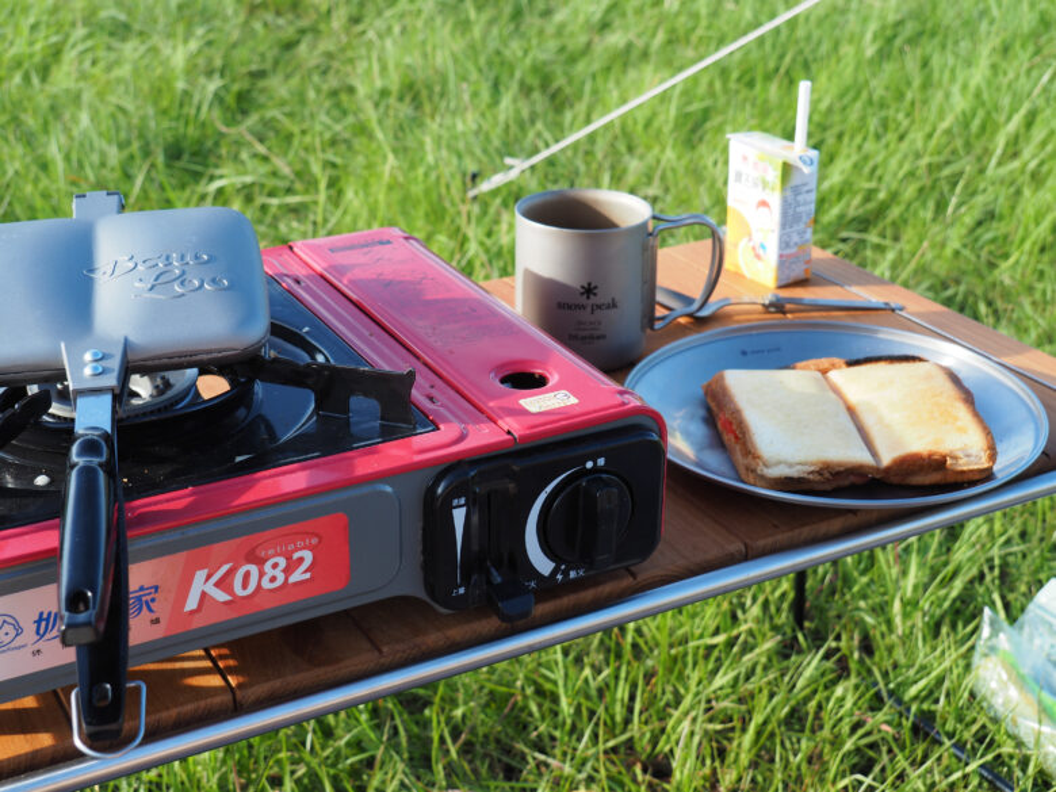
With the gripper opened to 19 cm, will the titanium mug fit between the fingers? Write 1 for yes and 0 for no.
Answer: 1
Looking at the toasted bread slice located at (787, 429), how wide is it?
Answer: 7.0 cm
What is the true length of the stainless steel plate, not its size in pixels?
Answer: 24.7 cm
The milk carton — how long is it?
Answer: 10.3 cm
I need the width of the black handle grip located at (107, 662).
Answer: 2.0 cm
